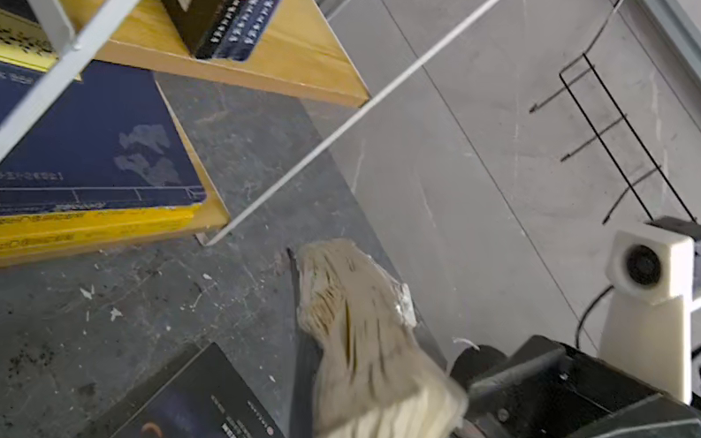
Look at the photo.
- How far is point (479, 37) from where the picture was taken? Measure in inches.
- Its depth is about 34.4 in.
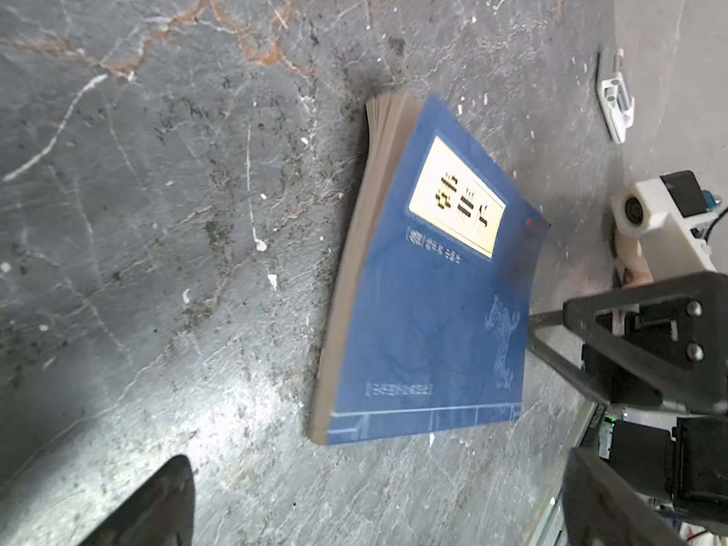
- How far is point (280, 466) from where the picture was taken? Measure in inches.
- Its depth is about 6.2 in.
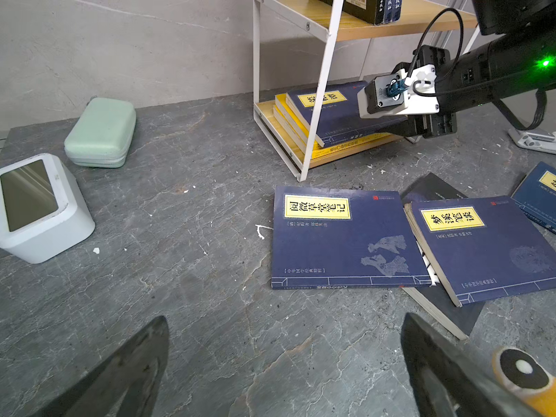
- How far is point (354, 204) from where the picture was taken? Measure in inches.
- Its depth is about 13.4 in.
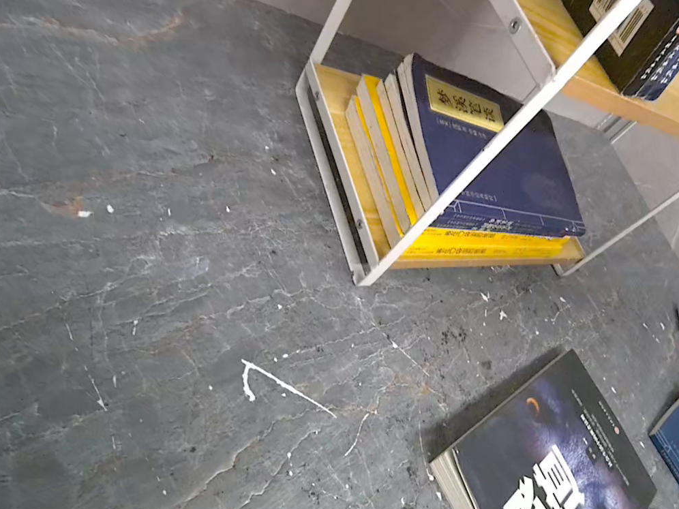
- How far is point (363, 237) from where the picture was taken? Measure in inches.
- Its depth is about 14.2 in.
